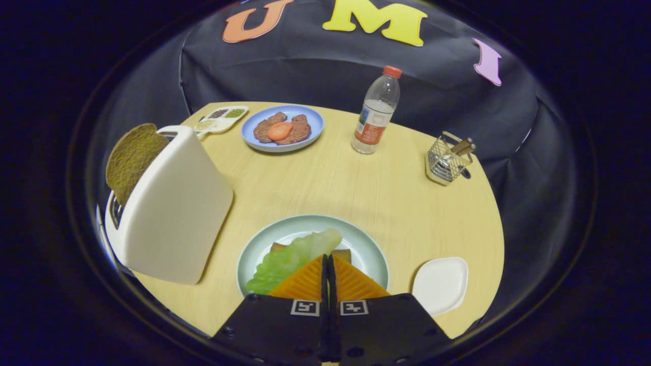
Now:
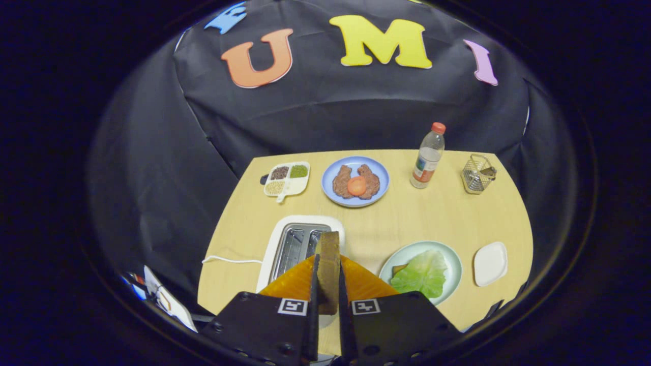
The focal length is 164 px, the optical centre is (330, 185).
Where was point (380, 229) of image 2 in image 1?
[281, 184]
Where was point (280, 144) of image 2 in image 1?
[240, 94]
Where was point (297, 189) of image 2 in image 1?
[221, 127]
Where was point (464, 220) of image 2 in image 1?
[415, 207]
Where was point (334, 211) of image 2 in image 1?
[243, 153]
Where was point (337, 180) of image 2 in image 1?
[264, 123]
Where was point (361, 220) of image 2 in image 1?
[266, 169]
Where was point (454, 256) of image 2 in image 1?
[379, 257]
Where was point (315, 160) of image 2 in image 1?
[257, 106]
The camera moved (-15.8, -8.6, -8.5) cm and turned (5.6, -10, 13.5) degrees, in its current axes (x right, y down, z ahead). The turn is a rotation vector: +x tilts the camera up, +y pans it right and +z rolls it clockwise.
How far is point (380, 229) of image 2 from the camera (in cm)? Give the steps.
Same point in image 1: (281, 184)
Lens distortion: too large to triangulate
Depth by eye ≈ 38.7 cm
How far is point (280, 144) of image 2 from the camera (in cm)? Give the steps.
Same point in image 1: (240, 94)
Lens distortion: too large to triangulate
Depth by eye ≈ 71.5 cm
